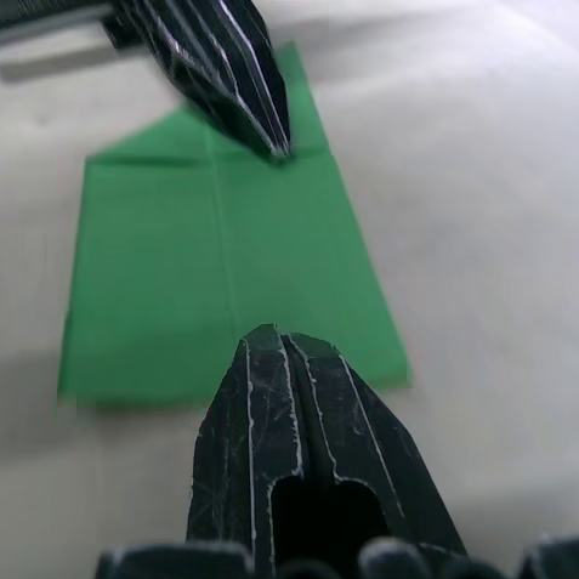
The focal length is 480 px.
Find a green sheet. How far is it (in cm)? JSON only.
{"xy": [206, 243], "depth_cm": 12.2}
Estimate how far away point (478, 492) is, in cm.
9.0
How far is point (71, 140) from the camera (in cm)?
13.8
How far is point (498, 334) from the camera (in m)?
0.11
